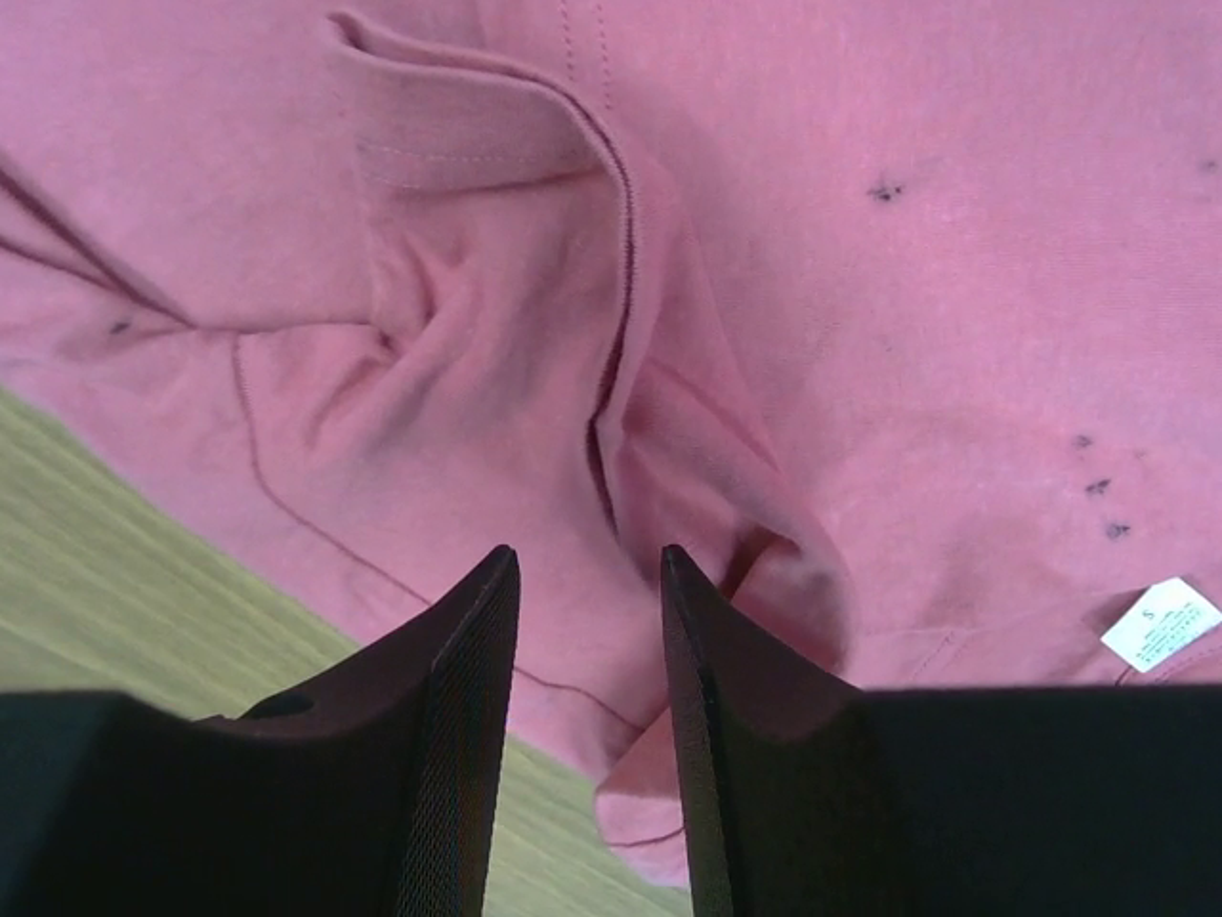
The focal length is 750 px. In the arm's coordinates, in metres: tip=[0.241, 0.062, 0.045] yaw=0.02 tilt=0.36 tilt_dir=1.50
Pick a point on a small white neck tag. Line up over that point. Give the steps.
Small white neck tag: pixel (1173, 612)
Where the gripper would land: (585, 497)
Gap right in the image ≈ 0.157 m
Gap up in the image ≈ -0.044 m
Image right, in the arm's axes = (cos(yaw), sin(yaw)) = (cos(0.02), sin(0.02)) = (1.000, 0.020)
Image up, in the arm's axes = (-sin(yaw), cos(yaw)) = (-0.020, 1.000)
Move = gap right × image right + gap up × image up = 0.157 × (1.000, 0.020) + (-0.044) × (-0.020, 1.000) = (0.158, -0.041) m
Goal = tip + move = (0.241, 0.062) + (0.158, -0.041) = (0.399, 0.021) m
Length of the move = √(0.158² + (-0.041)²) = 0.163 m
Lined up already (within 0.02 m)? 0.163 ≥ 0.02, so no
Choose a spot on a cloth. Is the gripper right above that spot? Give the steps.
Cloth: pixel (829, 295)
Where the gripper would land: (585, 497)
Gap right in the image ≈ 0.051 m
Gap up in the image ≈ 0.044 m
Image right, in the arm's axes = (cos(yaw), sin(yaw)) = (cos(0.02), sin(0.02)) = (1.000, 0.020)
Image up, in the arm's axes = (-sin(yaw), cos(yaw)) = (-0.020, 1.000)
Move = gap right × image right + gap up × image up = 0.051 × (1.000, 0.020) + 0.044 × (-0.020, 1.000) = (0.050, 0.045) m
Goal = tip + move = (0.241, 0.062) + (0.050, 0.045) = (0.291, 0.107) m
Length of the move = √(0.050² + 0.045²) = 0.067 m
Lined up (within 0.02 m)? 0.067 ≥ 0.02, so no
